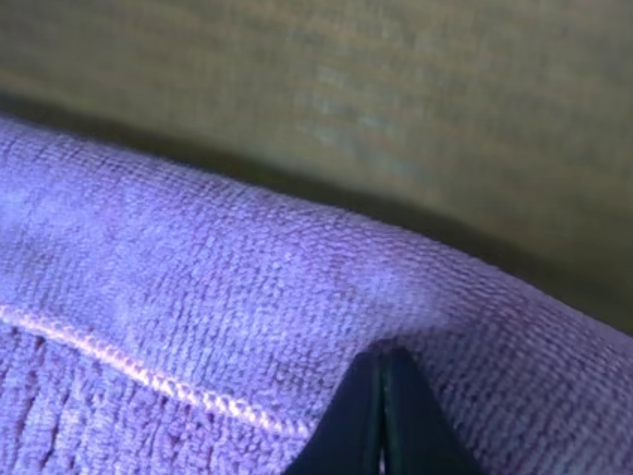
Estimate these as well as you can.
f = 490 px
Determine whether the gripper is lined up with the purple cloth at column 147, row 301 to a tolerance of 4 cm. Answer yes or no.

No.

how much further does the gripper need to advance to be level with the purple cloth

1.5 cm.

